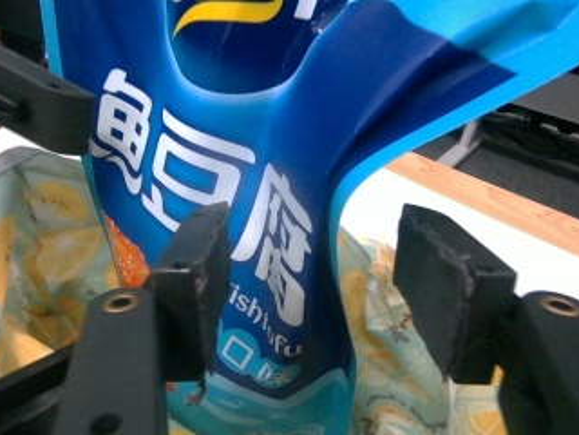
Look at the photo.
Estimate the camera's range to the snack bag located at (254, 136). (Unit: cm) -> about 11 cm
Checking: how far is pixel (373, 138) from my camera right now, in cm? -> about 8 cm
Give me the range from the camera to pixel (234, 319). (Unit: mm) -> about 125 mm
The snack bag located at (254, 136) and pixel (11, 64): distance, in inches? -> about 3 in
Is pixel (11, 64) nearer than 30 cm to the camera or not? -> yep
